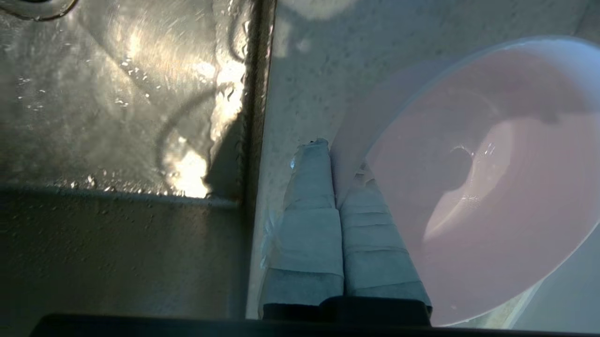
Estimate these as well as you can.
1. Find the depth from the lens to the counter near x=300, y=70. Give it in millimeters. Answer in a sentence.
The image puts the counter near x=300, y=70 at a depth of 166 millimetres.
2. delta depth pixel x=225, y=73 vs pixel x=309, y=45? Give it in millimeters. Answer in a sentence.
Compared with pixel x=309, y=45, pixel x=225, y=73 is farther from the lens by 210 millimetres.
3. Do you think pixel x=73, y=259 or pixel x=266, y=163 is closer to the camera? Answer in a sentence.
Checking pixel x=73, y=259 against pixel x=266, y=163, the one with less depth is pixel x=266, y=163.
